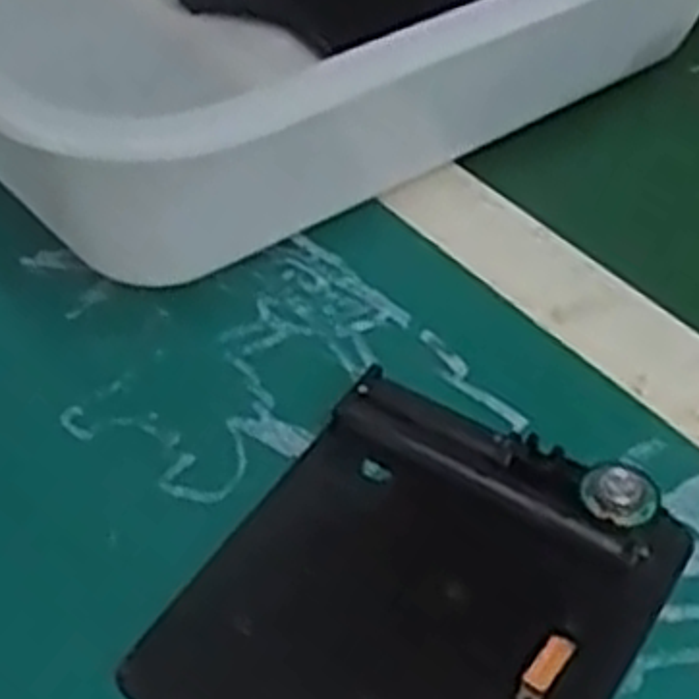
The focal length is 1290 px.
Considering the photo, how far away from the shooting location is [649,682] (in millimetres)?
354

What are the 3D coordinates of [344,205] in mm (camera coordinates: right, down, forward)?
(-2, -53, 472)

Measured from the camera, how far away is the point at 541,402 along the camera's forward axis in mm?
421

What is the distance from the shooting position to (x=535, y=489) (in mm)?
380

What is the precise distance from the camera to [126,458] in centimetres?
40.0

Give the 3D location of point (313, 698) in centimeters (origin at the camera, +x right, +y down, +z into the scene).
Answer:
(-1.0, 9.0, 34.4)

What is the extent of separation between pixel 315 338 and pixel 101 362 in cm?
7.3

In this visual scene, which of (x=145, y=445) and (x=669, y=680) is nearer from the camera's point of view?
(x=669, y=680)

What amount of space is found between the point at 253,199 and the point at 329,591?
132 mm

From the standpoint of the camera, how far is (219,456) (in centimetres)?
40.4

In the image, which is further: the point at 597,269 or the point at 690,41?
the point at 690,41

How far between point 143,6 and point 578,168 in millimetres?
214

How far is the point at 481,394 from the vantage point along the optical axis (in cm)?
42.0

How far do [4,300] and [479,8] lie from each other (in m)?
0.19

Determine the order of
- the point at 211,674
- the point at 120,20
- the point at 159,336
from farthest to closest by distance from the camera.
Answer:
the point at 120,20, the point at 159,336, the point at 211,674

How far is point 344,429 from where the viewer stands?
0.40 metres

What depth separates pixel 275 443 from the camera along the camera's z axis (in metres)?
0.41

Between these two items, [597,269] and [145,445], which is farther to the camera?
[597,269]

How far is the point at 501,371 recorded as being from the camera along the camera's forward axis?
0.43 meters

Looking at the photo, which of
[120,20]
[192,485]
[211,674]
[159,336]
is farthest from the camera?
[120,20]

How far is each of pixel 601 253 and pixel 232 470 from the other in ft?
0.56

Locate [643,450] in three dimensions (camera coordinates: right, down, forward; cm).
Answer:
(9.0, 3.1, 40.7)

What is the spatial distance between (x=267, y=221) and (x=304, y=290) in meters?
0.03
